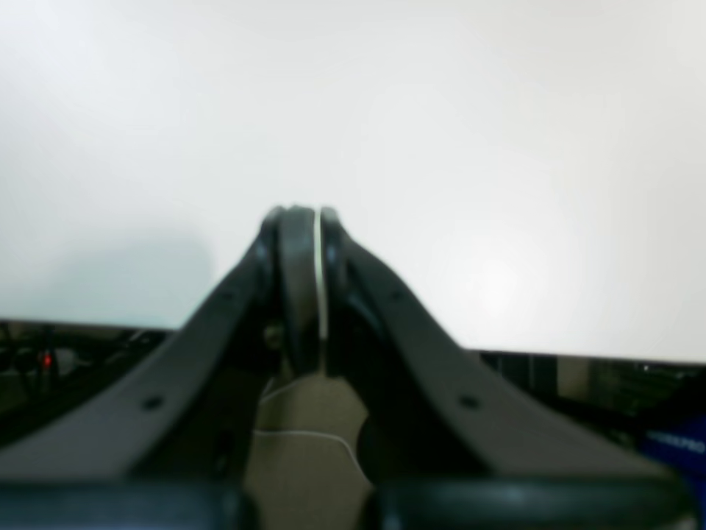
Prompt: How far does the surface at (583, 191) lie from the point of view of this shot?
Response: About 201 millimeters from the camera.

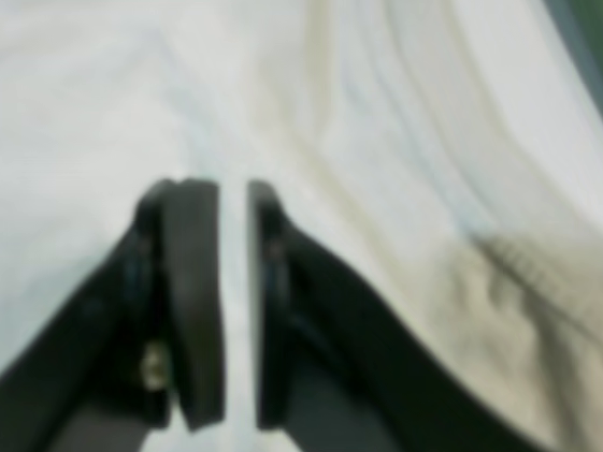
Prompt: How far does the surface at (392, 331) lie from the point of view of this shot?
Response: About 80 millimeters from the camera.

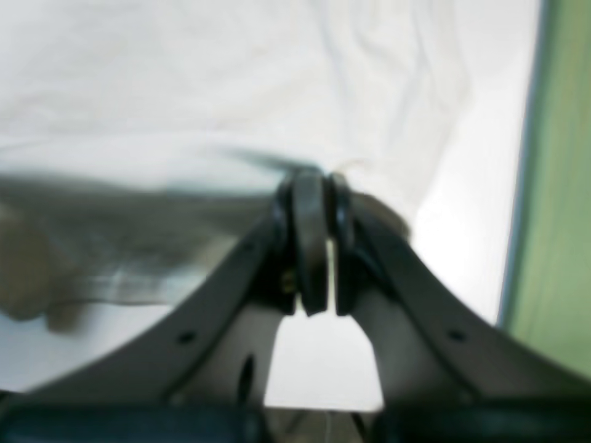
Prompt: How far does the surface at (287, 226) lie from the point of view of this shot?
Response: About 98 millimeters from the camera.

